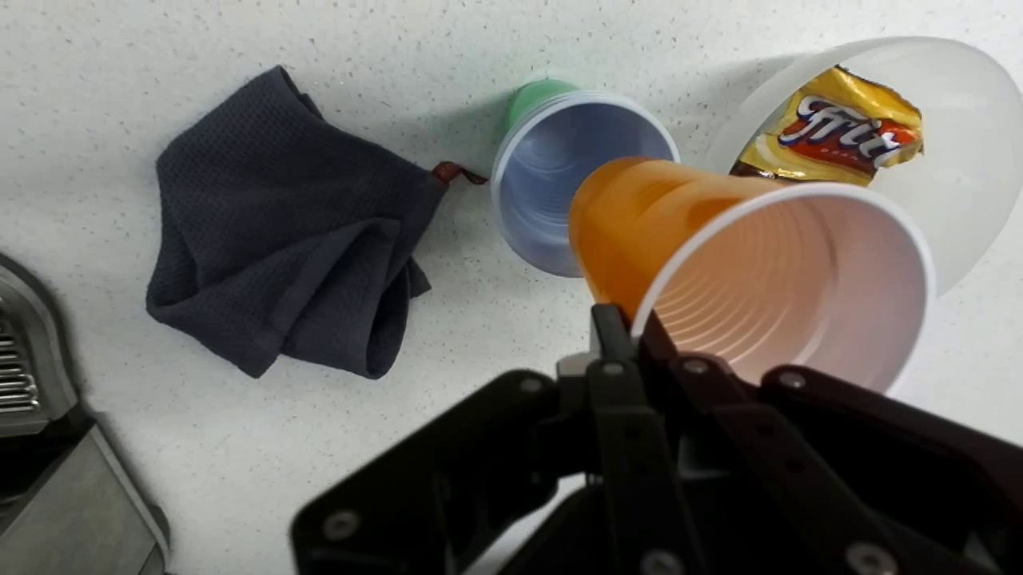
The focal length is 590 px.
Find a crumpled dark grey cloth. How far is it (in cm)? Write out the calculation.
Position in the image: (280, 224)
Edge pixels: (222, 357), (346, 132)
Span in the image = √((346 − 222)² + (357 − 132)²) = 257 px
True span ≈ 17.7 cm
Distance = focal length × true span ÷ span in the image = 590 × 17.7 ÷ 257 = 40.6 cm
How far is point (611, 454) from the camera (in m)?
0.093
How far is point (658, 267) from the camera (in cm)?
15.3
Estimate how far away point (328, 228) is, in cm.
39.4
